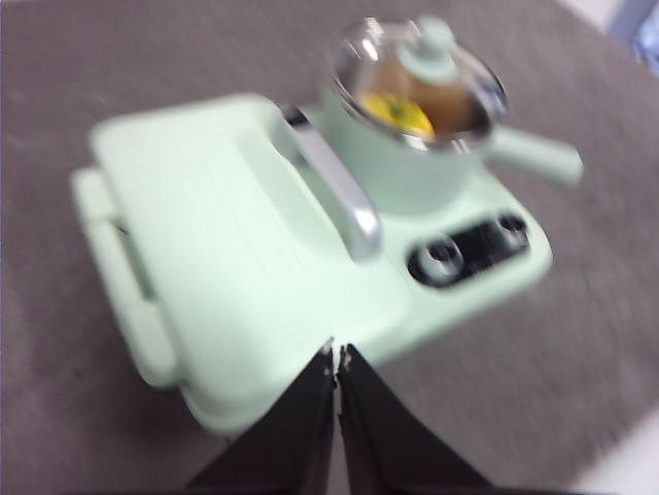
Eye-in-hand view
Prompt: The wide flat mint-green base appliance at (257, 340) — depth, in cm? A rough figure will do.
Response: Looks like 30 cm.

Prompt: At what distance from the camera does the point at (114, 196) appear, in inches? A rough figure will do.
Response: Looks like 14 in.

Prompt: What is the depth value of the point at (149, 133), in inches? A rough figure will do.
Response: About 15 in from the camera.

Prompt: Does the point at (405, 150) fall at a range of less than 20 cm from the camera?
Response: no

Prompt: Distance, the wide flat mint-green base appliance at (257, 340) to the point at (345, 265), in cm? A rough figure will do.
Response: Close to 9 cm.

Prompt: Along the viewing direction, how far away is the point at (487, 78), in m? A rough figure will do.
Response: That's 0.41 m.

